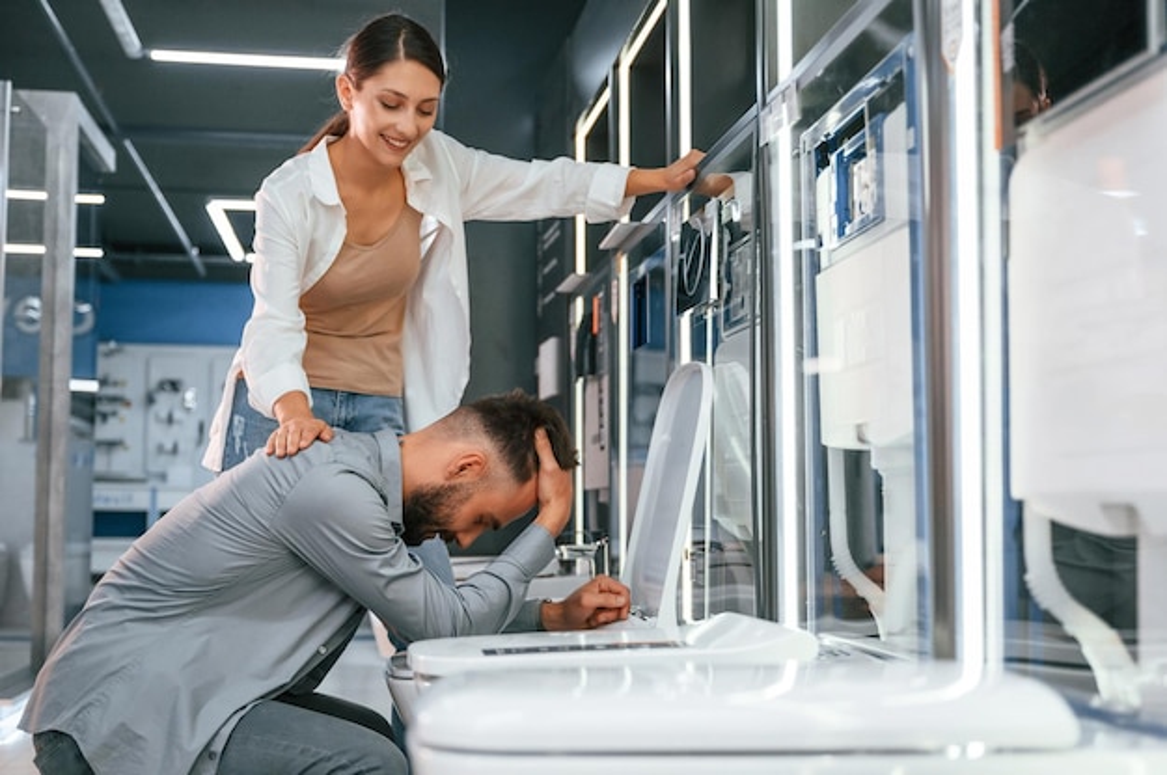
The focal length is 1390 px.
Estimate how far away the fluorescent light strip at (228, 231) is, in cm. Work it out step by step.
Edges: (234, 198), (234, 262)
Real size: about 29.1 cm
Size in the image = 262 - 198 = 64 px
Distance from the camera = focal length * real size / size in the image = 1390 * 29.1 / 64 = 632.0 cm
